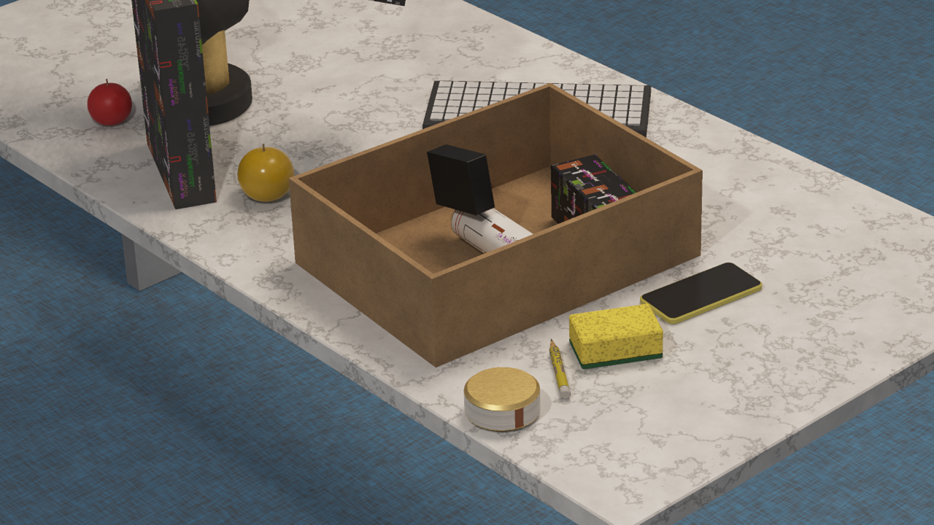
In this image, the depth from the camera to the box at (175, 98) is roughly 3.14 m.
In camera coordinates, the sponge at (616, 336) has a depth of 2.86 m.
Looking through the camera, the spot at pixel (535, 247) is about 2.90 m away.
